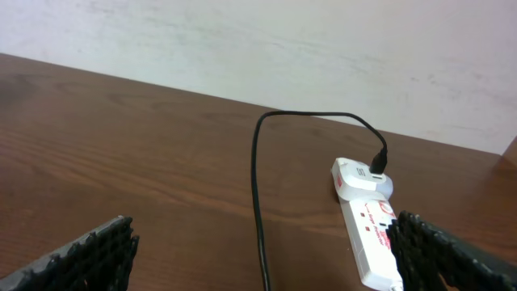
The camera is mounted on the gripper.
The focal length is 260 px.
To bring the tool in line with the white adapter at pixel (363, 188), nudge it right.
